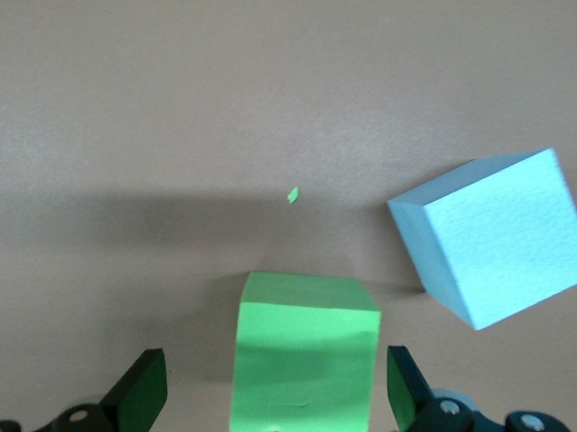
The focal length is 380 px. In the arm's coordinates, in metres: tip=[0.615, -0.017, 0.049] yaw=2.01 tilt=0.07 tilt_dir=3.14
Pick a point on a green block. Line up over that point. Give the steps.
Green block: pixel (305, 367)
Spot straight below the gripper: (276, 354)
Offset right in the image ≈ 0.012 m
Offset up in the image ≈ -0.003 m
Image right, in the arm's axes = (cos(yaw), sin(yaw)) = (cos(2.01), sin(2.01)) = (-0.425, 0.905)
Image up, in the arm's axes = (-sin(yaw), cos(yaw)) = (-0.905, -0.425)
Move = offset right * image right + offset up * image up = 0.012 * (-0.425, 0.905) + (-0.003) * (-0.905, -0.425) = (-0.002, 0.012) m
Goal = tip + move = (0.615, -0.017) + (-0.002, 0.012) = (0.613, -0.005) m
Length of the move = sqrt((-0.002)^2 + 0.012^2) = 0.012 m
Lined up to begin with (within 0.02 m)? 0.012 < 0.02, so yes
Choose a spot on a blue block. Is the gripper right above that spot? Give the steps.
Blue block: pixel (494, 237)
Spot straight below the gripper: (276, 354)
Offset right in the image ≈ 0.092 m
Offset up in the image ≈ 0.051 m
Image right, in the arm's axes = (cos(yaw), sin(yaw)) = (cos(2.01), sin(2.01)) = (-0.425, 0.905)
Image up, in the arm's axes = (-sin(yaw), cos(yaw)) = (-0.905, -0.425)
Move = offset right * image right + offset up * image up = 0.092 * (-0.425, 0.905) + 0.051 * (-0.905, -0.425) = (-0.085, 0.062) m
Goal = tip + move = (0.615, -0.017) + (-0.085, 0.062) = (0.530, 0.045) m
Length of the move = sqrt((-0.085)^2 + 0.062^2) = 0.105 m
Lined up (within 0.02 m)? 0.105 >= 0.02, so no
